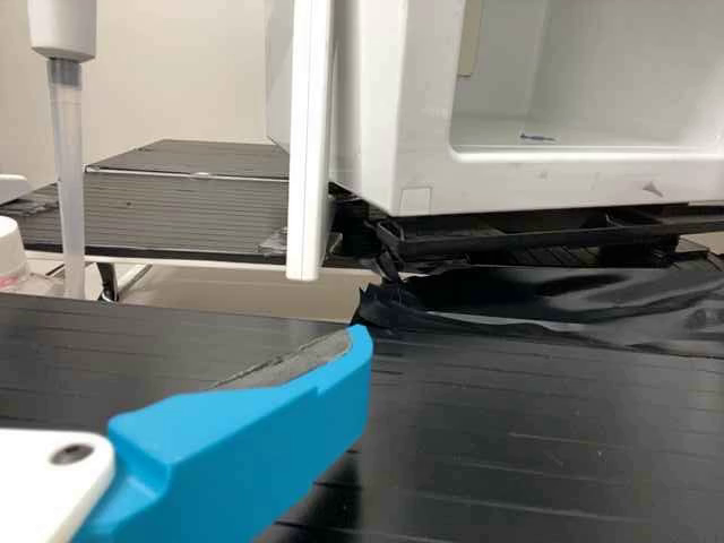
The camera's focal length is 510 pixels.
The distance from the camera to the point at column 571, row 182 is 33.1 centimeters.
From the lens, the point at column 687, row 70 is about 43.2 centimeters away.
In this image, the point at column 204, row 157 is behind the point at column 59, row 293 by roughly 38.1 centimeters.
